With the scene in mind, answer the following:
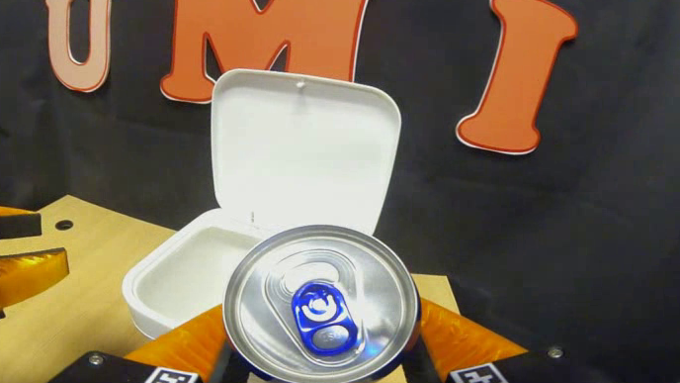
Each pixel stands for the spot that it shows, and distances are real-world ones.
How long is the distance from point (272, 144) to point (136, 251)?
0.517 metres

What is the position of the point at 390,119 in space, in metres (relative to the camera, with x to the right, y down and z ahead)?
(0.042, -0.066, 0.251)

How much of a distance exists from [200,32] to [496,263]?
0.733 metres

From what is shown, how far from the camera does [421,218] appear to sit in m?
0.558

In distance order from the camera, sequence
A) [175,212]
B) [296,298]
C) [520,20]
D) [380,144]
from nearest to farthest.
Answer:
1. [296,298]
2. [380,144]
3. [520,20]
4. [175,212]

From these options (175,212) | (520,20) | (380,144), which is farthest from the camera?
(175,212)

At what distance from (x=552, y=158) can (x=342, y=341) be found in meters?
0.493

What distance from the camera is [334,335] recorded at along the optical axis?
0.319ft

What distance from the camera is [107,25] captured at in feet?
1.201

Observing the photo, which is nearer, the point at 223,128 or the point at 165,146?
the point at 223,128

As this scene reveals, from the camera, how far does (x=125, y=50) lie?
15.86 inches

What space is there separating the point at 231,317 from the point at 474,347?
0.279 feet

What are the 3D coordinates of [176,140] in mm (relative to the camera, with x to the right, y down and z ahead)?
(-293, -100, 507)

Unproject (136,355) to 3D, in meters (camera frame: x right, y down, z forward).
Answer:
(-0.065, 0.065, 0.075)

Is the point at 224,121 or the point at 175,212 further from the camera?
the point at 175,212

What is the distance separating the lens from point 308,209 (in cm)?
31.6

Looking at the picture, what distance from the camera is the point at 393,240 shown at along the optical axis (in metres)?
0.599

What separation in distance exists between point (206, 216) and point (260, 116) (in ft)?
0.466

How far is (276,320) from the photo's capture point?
101mm

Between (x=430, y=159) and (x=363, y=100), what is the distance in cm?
26.6

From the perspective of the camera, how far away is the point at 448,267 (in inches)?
24.93

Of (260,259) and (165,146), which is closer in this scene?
(260,259)

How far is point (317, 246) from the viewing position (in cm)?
11.7
